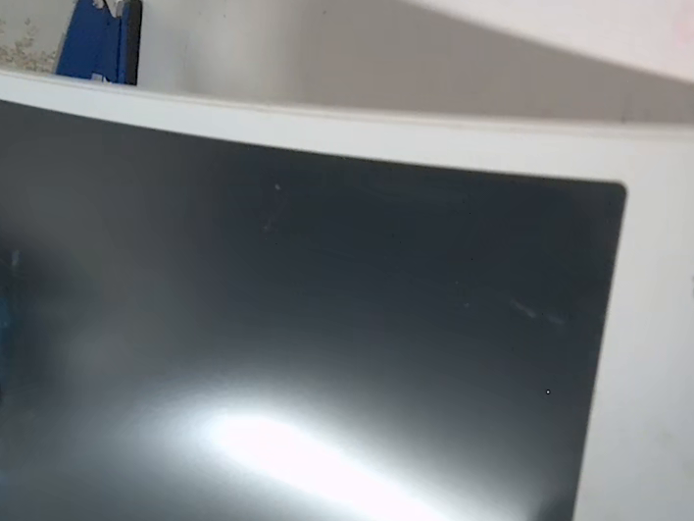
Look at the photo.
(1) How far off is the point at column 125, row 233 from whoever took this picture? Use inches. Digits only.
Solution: 7.3
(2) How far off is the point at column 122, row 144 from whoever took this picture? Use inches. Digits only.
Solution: 7.2
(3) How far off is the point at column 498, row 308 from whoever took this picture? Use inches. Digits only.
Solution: 4.2
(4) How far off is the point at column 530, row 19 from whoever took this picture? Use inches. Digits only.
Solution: 4.9
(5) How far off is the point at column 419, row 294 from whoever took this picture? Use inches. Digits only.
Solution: 4.7
